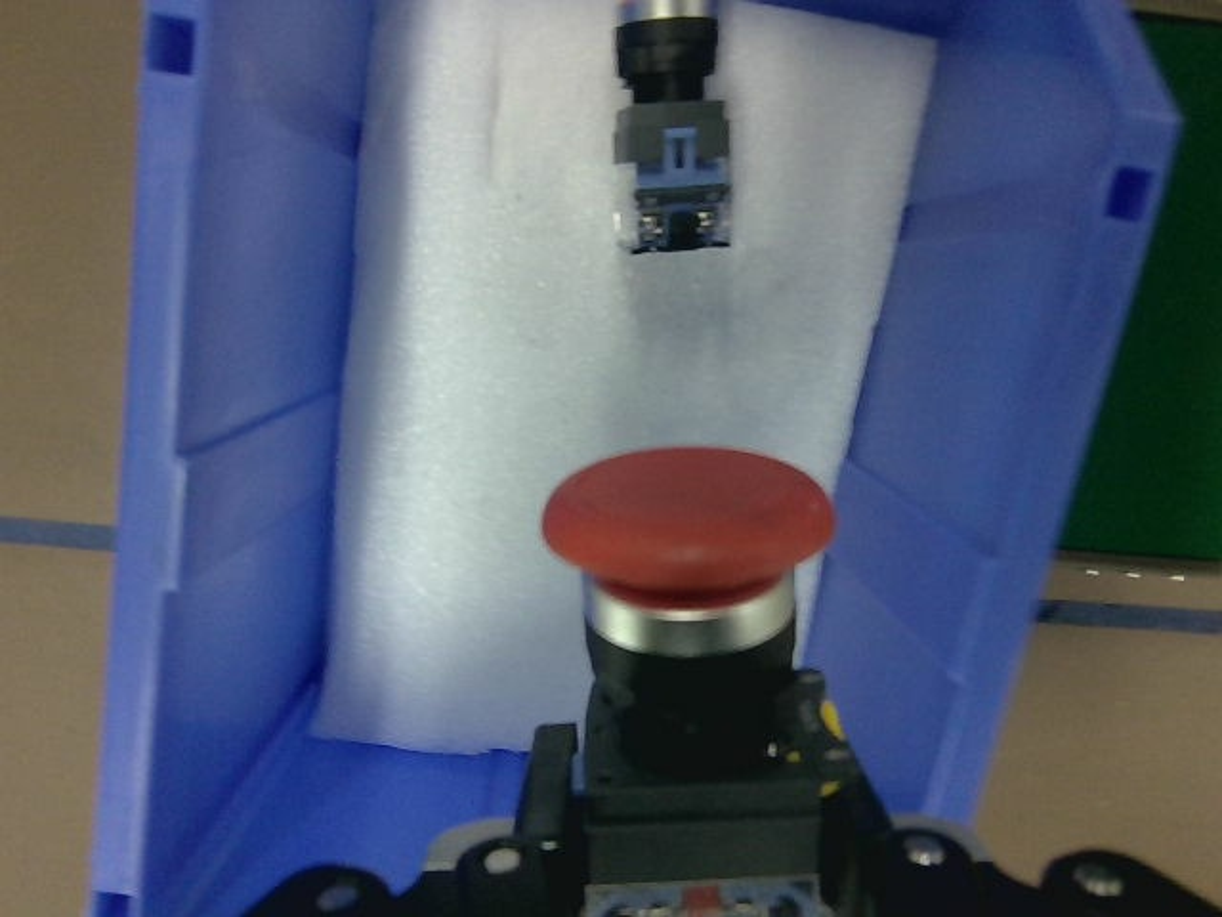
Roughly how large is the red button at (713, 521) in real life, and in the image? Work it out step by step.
Real span ~ 4.9 cm
Endpoints: (543, 521), (833, 521)
Span in pixels = 833 - 543 = 290 px
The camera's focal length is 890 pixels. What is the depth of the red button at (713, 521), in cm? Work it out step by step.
Depth = focal length * real span / span in pixels = 890 * 4.9 / 290 = 15.0 cm
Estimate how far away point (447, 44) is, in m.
0.260
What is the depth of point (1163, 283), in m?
0.281
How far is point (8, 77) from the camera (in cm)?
27.1
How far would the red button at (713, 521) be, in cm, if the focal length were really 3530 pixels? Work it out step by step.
Depth = focal length * real span / span in pixels = 3530 * 4.9 / 290 = 59.6 cm
